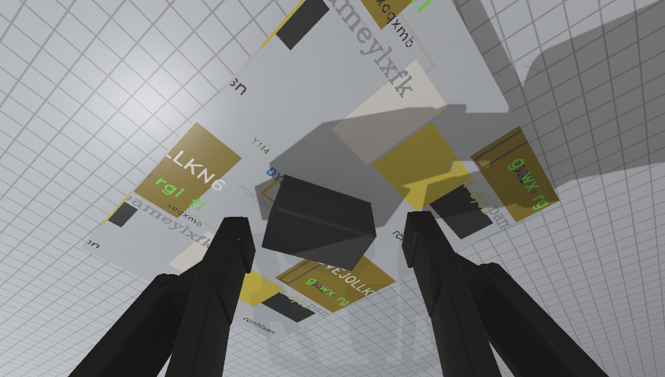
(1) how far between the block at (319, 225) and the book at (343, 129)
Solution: My estimate is 1.7 inches.
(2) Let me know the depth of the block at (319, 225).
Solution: Looks like 4.9 inches.
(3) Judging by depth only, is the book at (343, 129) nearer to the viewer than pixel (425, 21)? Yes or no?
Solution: No.
